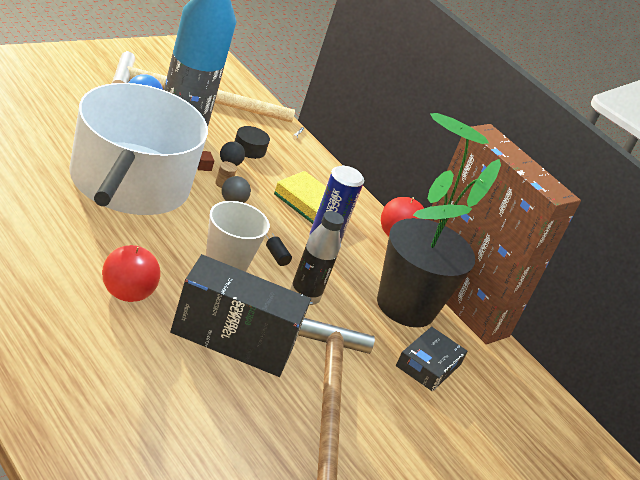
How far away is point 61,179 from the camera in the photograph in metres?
1.721

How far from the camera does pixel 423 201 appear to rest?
2313 mm

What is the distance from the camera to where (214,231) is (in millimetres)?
1593

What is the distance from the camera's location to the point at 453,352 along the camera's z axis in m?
1.614

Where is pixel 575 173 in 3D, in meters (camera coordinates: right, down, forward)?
(0.459, -0.119, 1.992)

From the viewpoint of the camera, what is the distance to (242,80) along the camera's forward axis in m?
2.139

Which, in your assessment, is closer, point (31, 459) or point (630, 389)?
point (31, 459)

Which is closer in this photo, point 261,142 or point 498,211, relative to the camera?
point 498,211

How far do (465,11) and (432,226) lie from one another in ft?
9.669

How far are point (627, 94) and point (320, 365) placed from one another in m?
1.848

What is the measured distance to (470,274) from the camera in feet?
5.575

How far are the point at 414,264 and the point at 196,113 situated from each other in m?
0.446

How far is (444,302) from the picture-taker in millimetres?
1662

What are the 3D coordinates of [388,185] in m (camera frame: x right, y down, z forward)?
(0.148, -0.117, 2.391)

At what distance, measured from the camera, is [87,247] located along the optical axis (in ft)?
5.280

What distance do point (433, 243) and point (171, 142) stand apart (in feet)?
1.590

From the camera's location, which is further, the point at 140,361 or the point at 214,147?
the point at 214,147
